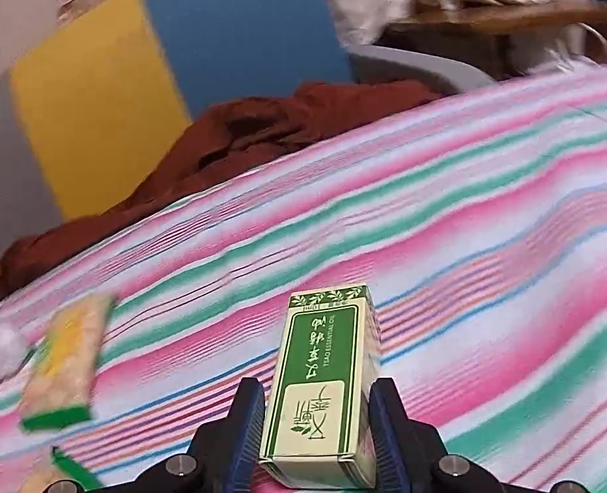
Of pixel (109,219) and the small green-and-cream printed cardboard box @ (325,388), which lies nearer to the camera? The small green-and-cream printed cardboard box @ (325,388).
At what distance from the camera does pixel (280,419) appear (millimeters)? 115 mm.
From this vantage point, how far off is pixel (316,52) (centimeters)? 82.5 cm.
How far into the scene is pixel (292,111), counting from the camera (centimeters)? 54.8 cm.
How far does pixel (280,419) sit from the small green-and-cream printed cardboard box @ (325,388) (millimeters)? 17 mm.
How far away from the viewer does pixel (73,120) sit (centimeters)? 77.3 cm.
